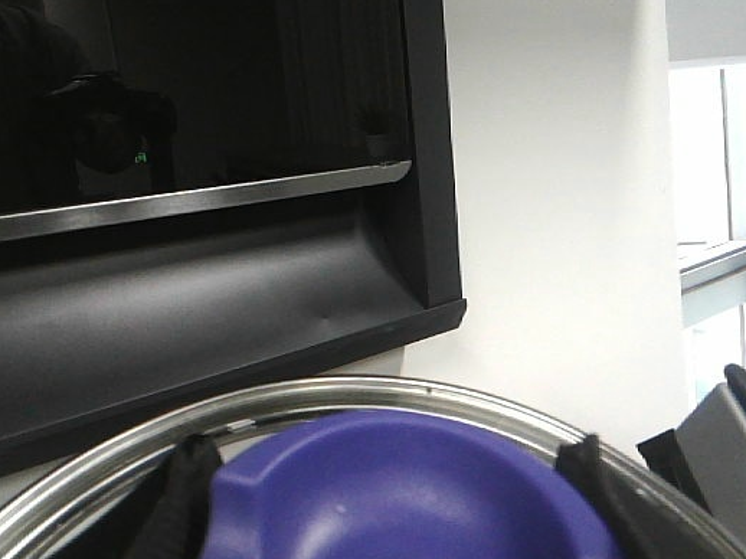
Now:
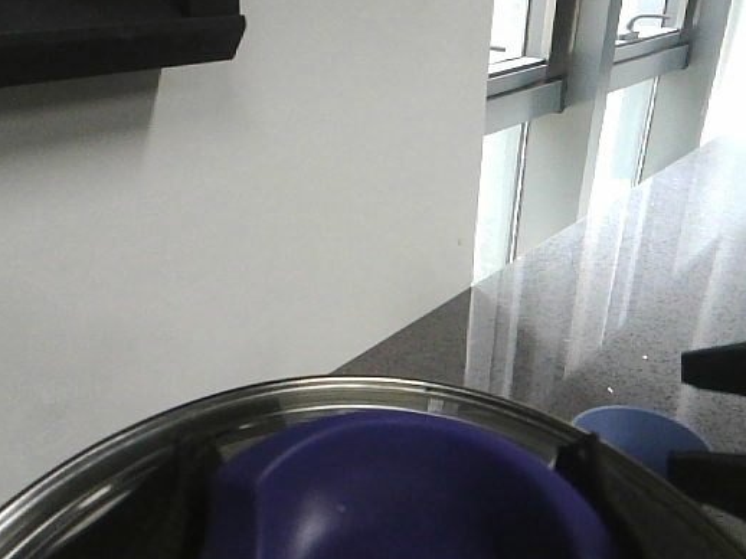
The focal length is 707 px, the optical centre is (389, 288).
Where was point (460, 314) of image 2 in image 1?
hidden
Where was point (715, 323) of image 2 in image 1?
out of view
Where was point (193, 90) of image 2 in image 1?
[429, 346]
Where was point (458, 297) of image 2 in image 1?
hidden
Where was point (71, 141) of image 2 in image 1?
hidden
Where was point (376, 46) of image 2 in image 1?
[570, 287]
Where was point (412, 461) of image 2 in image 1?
moved
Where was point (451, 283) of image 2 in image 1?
hidden
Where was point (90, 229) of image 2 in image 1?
hidden
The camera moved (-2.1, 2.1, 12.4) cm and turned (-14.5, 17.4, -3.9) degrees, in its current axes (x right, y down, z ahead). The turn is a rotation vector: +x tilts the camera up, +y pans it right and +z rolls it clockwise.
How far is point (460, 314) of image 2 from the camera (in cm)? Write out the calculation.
Same point in image 1: hidden, so can't triangulate
Estimated depth ~ 77.9 cm
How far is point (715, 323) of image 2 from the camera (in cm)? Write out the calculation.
Same point in image 1: out of view, so can't triangulate
Estimated depth ~ 78.7 cm
